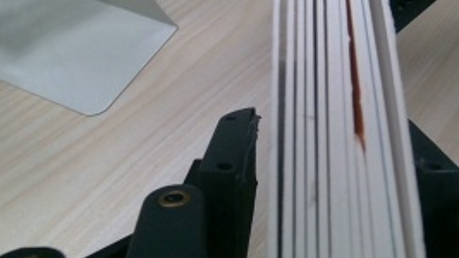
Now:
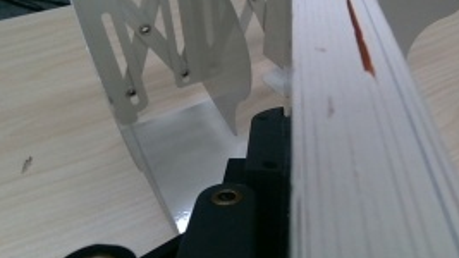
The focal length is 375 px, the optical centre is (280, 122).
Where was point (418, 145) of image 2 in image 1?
moved
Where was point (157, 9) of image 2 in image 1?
out of view
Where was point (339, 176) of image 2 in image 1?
moved
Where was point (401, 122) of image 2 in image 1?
moved
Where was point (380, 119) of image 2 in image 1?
moved
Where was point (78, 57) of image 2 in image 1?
out of view
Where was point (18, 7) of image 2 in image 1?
out of view
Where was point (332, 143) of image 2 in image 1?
moved
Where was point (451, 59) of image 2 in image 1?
out of view
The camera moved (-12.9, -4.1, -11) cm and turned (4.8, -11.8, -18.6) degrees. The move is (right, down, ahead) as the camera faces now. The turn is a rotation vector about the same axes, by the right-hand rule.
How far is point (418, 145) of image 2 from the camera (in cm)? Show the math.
Same point in image 1: it moved, so can't triangulate
Depth ≈ 6.9 cm
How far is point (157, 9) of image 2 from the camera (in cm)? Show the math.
Same point in image 1: out of view, so can't triangulate
Depth ≈ 28.1 cm
